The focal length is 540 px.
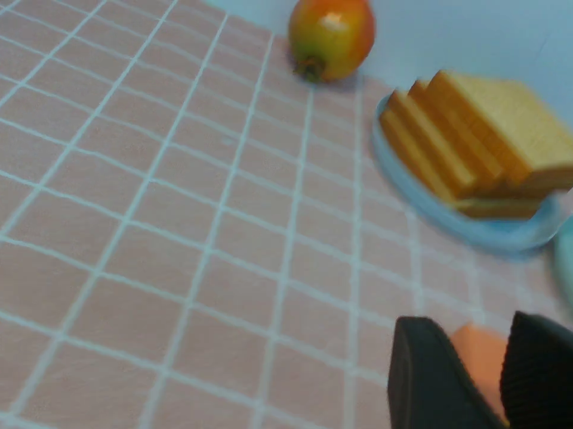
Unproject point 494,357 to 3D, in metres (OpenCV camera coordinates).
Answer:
(0.112, 0.077, 0.296)

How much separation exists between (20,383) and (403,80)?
0.48m

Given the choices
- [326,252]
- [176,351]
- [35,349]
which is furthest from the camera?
[326,252]

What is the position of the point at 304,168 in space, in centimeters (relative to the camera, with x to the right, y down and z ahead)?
(1.4, -3.5, 41.0)

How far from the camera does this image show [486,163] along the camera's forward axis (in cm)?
40.5

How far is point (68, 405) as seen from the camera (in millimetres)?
213

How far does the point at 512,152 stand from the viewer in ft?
1.29

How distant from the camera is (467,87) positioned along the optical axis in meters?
0.43

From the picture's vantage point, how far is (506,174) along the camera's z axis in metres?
0.40

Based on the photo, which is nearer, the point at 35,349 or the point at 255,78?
the point at 35,349

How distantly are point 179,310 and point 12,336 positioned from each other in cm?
7.7

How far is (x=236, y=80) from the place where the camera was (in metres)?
0.46

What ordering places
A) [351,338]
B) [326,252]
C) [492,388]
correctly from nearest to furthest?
[492,388] < [351,338] < [326,252]

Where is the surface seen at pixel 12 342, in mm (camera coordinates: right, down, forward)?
(-114, 53, 221)

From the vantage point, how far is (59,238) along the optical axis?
0.879 feet

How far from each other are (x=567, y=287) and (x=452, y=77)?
0.19 m

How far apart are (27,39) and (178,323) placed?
0.809 feet

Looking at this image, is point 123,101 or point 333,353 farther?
point 123,101

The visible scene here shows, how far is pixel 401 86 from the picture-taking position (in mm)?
577

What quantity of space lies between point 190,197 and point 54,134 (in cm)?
8.8

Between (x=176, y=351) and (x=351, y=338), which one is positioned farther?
(x=351, y=338)

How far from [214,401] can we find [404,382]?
0.16 meters

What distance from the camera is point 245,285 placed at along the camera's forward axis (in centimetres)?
30.1
